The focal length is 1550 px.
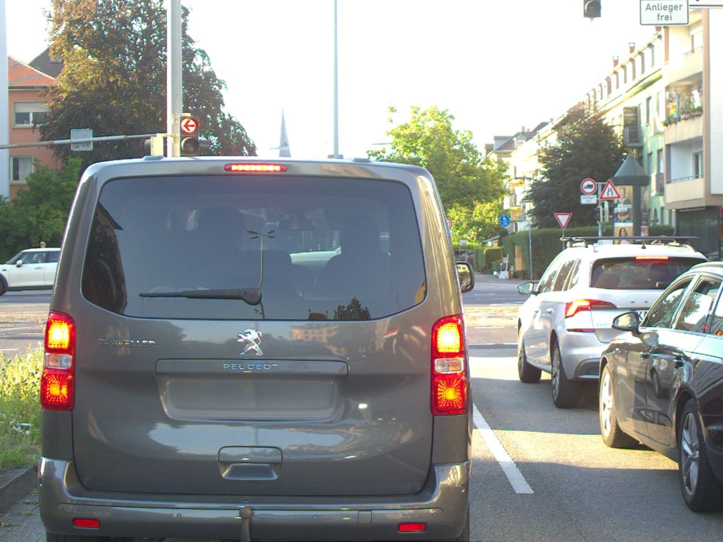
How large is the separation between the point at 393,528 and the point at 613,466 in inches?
200

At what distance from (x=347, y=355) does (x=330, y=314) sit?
0.60ft

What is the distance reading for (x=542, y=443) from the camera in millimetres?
12065

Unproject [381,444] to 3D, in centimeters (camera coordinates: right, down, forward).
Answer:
(8, 70, 628)

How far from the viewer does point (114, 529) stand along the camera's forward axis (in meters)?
6.19

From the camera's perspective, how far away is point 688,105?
73.8 m

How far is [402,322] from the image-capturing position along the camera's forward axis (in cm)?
632

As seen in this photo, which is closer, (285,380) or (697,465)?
(285,380)

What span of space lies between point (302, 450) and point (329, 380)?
314 millimetres

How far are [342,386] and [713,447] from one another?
121 inches

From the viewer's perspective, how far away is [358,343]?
6261mm

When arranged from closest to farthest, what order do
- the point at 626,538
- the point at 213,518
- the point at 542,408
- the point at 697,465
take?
the point at 213,518 < the point at 626,538 < the point at 697,465 < the point at 542,408

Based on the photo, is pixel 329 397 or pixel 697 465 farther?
pixel 697 465

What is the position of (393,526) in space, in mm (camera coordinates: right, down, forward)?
(126, 1012, 6164)

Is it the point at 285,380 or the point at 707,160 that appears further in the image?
the point at 707,160

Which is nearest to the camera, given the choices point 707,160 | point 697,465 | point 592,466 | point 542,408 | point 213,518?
point 213,518

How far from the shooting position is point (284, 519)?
20.3 feet

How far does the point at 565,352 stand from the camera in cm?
1488

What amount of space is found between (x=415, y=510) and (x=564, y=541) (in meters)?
2.04

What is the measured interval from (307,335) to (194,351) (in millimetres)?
459

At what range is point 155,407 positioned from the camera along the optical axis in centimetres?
629

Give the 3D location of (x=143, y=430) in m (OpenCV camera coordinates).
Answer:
(-0.89, 0.65, 6.31)

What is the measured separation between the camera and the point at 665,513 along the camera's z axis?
9024mm
